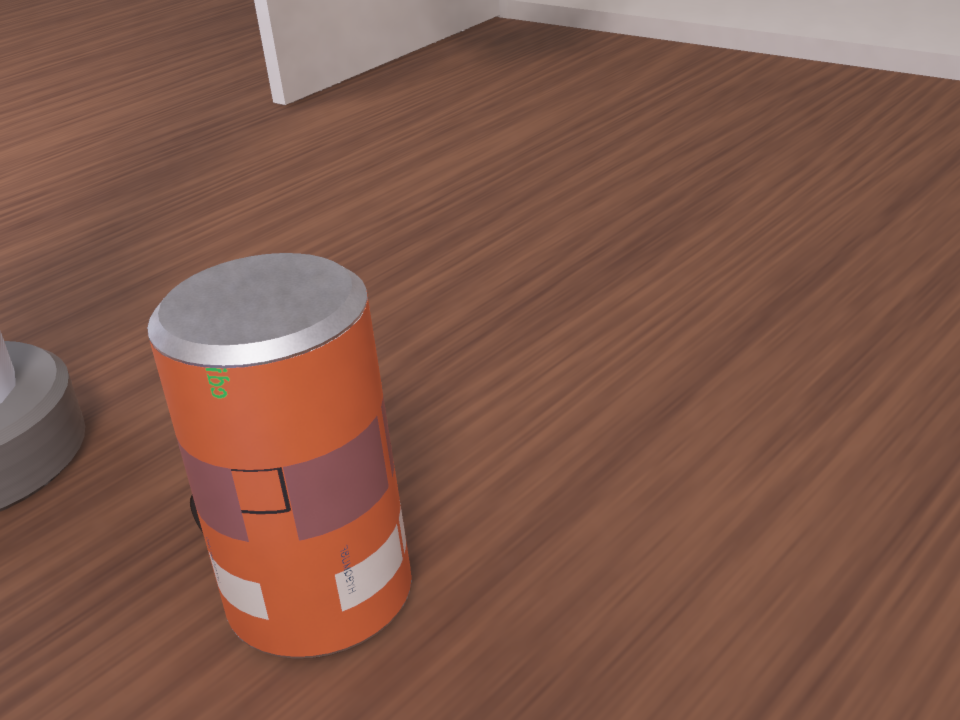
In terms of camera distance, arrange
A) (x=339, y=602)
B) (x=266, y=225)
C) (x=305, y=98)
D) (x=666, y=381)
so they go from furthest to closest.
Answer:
(x=305, y=98) → (x=266, y=225) → (x=666, y=381) → (x=339, y=602)

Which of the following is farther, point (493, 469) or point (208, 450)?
point (493, 469)

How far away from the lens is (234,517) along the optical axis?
0.341 meters

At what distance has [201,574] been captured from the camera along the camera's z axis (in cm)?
41.5

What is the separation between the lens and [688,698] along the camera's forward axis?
345 millimetres

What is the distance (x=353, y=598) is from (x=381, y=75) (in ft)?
2.146

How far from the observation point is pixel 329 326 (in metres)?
0.319

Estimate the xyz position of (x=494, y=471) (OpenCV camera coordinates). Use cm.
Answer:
(0.6, 4.5, 45.3)

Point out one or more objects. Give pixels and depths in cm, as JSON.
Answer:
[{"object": "can", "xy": [286, 449], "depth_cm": 32.5}]

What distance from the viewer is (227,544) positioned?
0.350m

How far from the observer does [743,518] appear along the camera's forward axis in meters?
0.415

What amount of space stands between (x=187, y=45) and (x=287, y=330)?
0.842m

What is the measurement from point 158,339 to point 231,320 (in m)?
0.022

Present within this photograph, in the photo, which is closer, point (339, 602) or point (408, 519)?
point (339, 602)

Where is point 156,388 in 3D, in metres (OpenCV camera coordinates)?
(-0.154, 0.014, 0.532)

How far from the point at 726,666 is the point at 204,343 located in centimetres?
19.1

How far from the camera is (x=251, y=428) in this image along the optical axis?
320 millimetres

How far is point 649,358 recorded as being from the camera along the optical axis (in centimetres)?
51.6
